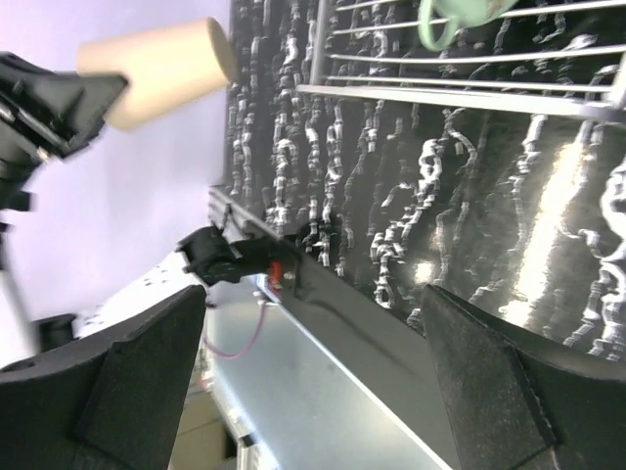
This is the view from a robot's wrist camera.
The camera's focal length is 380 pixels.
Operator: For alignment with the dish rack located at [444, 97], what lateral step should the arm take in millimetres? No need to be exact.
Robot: Right 91 mm.
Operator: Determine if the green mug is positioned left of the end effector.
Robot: No.
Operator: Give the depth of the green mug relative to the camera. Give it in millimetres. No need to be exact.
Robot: 270 mm.
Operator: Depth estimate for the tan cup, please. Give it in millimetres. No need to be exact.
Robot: 343 mm.
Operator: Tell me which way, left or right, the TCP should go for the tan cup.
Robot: Left.
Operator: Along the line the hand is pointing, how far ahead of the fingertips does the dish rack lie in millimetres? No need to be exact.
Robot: 164 mm.
